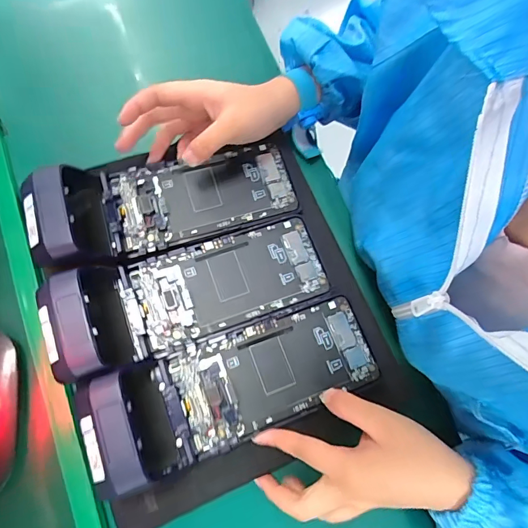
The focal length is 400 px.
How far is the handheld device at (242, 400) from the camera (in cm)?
31.4
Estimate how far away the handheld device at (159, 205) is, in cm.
35.4
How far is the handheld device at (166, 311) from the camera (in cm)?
31.5
